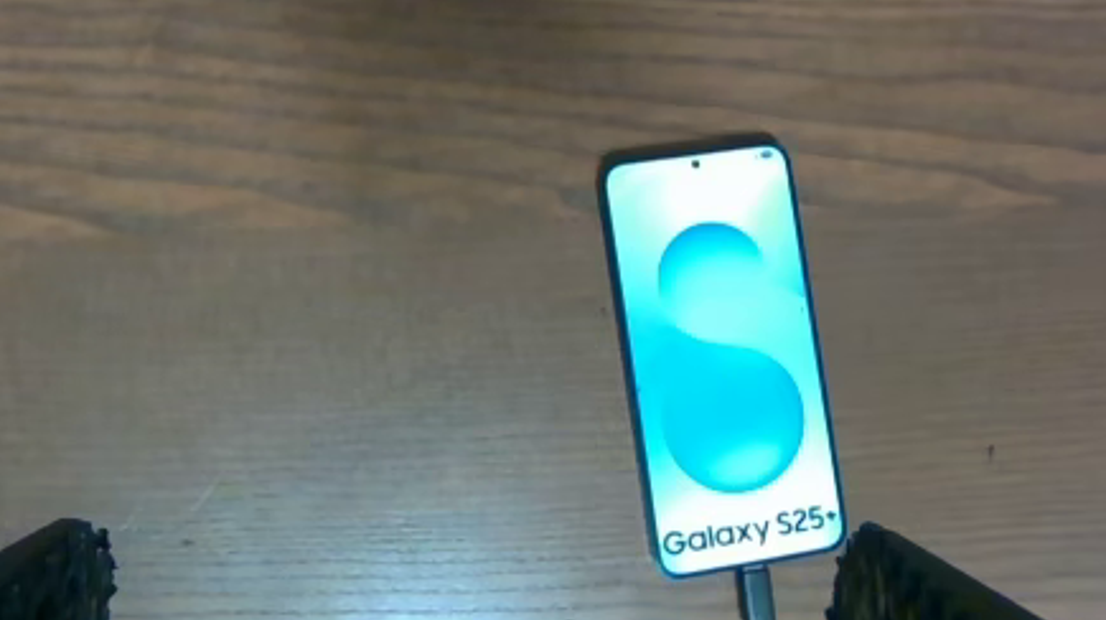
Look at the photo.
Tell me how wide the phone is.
My estimate is 0.075 metres.
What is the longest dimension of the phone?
Approximately 0.161 metres.
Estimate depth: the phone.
Around 0.313 metres.
